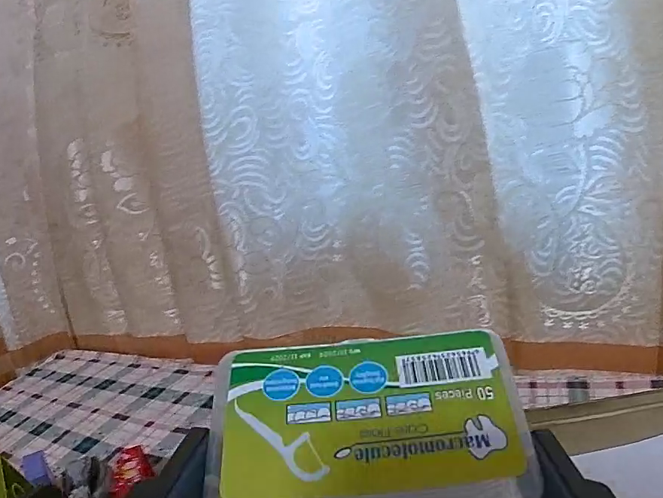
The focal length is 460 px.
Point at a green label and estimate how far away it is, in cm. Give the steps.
Position in the image: (419, 411)
Opposite edges: (223, 430), (516, 404)
Apparent size = √((516 − 223)² + (430 − 404)²) = 294 px
Actual size ≈ 7.0 cm
Depth = focal length × actual size / apparent size = 460 × 7.0 / 294 = 11.0 cm
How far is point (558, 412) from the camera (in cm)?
28.2
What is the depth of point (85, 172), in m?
0.480
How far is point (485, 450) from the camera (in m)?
0.098
